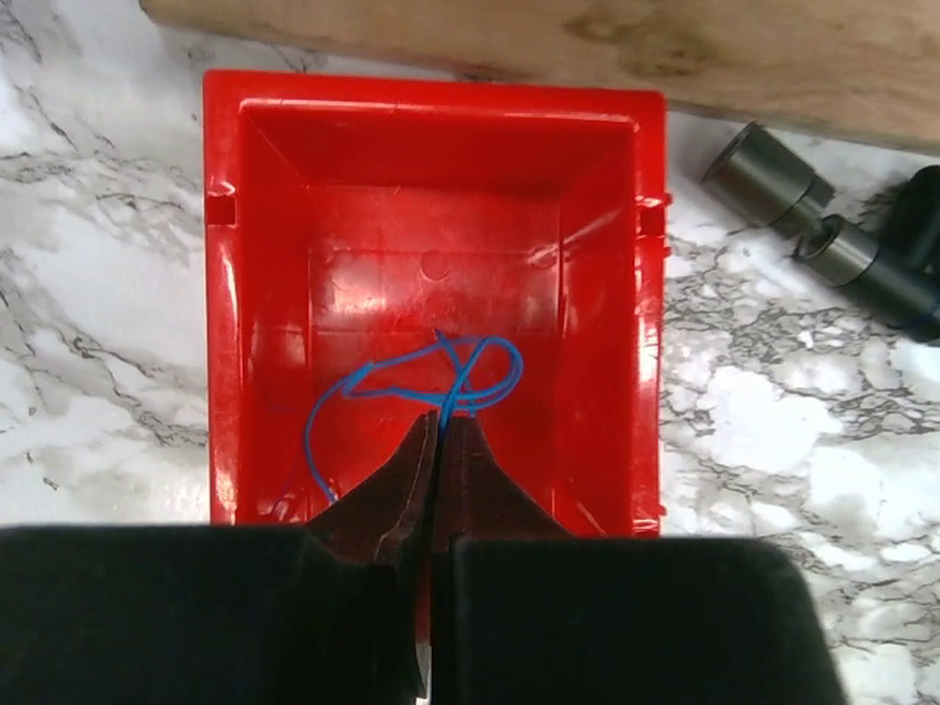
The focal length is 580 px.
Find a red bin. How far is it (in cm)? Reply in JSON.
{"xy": [384, 212], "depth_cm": 21.9}
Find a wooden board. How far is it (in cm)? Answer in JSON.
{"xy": [833, 66], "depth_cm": 22.4}
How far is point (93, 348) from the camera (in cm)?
21.4
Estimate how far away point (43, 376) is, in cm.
21.3
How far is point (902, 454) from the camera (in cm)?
25.2
